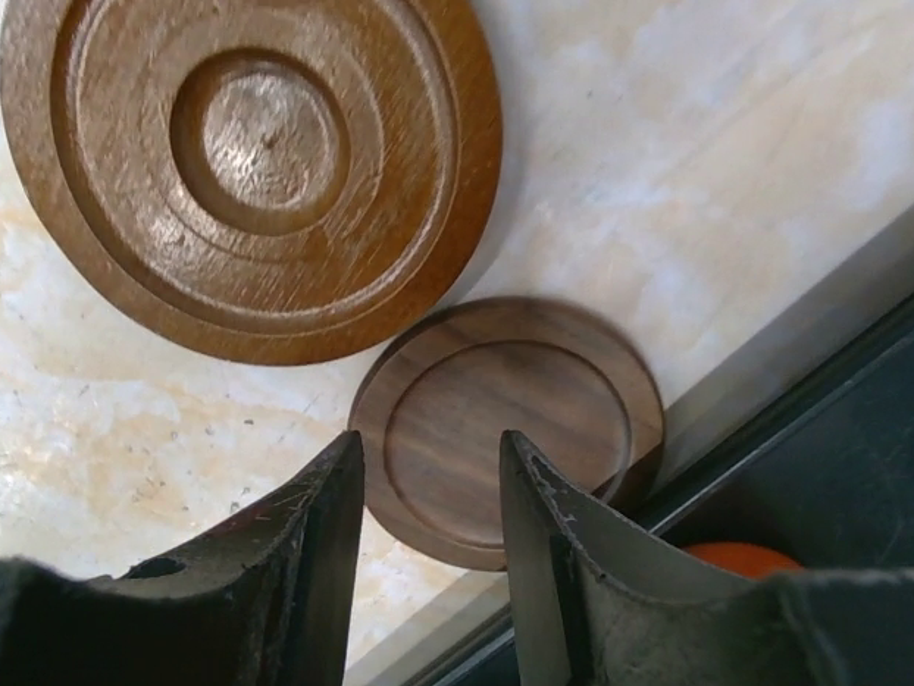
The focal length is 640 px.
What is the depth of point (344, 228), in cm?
15.3
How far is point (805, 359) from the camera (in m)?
0.177
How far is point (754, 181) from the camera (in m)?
0.156
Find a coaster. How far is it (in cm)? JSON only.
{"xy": [254, 138], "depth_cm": 14.9}
